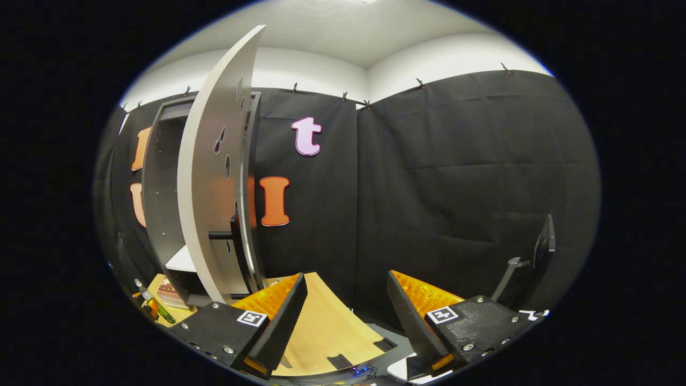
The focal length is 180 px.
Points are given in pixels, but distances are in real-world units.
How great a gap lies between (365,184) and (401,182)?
0.321m

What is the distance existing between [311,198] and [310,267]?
0.553 metres

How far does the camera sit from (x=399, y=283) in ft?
0.378

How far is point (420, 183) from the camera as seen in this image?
81.7 cm

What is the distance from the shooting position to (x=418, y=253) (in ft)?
2.619

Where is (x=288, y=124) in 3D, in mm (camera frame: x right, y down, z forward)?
(-366, -530, 956)

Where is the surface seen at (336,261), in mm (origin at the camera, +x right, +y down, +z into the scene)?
(-66, 546, 1191)

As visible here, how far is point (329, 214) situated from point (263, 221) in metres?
0.445

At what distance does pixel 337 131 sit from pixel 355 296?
1583mm

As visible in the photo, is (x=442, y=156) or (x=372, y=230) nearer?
(x=442, y=156)

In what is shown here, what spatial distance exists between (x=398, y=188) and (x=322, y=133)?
665 millimetres

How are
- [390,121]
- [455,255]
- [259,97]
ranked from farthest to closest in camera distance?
[390,121], [455,255], [259,97]

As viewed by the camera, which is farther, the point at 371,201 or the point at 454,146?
the point at 371,201

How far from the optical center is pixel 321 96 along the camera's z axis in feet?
3.493

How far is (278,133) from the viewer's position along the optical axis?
929 mm

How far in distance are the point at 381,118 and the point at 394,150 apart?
1.055 feet

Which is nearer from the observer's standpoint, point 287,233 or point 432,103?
point 432,103

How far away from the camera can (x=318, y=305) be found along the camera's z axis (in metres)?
0.622

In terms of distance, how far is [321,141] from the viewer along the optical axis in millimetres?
1107

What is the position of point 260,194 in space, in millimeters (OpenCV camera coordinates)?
(-495, -14, 912)

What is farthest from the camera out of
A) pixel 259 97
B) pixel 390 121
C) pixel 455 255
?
pixel 390 121

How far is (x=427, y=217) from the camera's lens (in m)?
0.771

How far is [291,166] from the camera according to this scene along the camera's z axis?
1.006 metres
